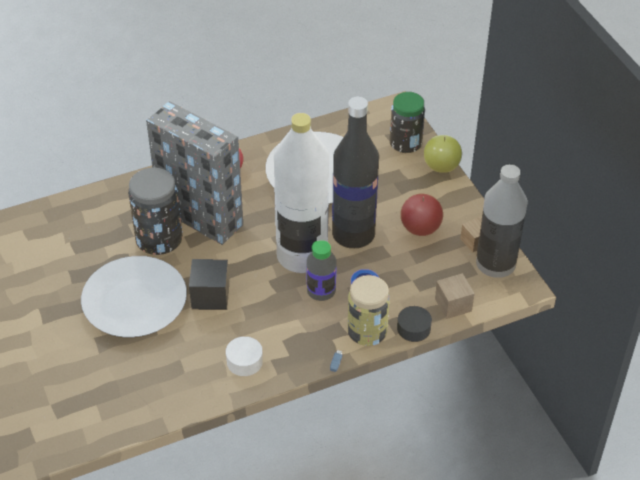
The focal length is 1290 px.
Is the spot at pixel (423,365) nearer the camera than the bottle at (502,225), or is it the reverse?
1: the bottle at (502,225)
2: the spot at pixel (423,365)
1
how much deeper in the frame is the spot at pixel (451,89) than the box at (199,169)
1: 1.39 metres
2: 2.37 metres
1
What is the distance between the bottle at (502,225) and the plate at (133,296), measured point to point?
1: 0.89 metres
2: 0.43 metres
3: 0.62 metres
3
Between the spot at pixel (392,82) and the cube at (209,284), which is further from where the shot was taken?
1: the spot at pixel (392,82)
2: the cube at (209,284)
1
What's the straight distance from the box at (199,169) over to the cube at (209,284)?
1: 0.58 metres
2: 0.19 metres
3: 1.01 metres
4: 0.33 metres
2
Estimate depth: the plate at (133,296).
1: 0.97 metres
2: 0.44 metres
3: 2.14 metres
3
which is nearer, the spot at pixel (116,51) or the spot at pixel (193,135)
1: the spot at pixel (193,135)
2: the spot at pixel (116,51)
1
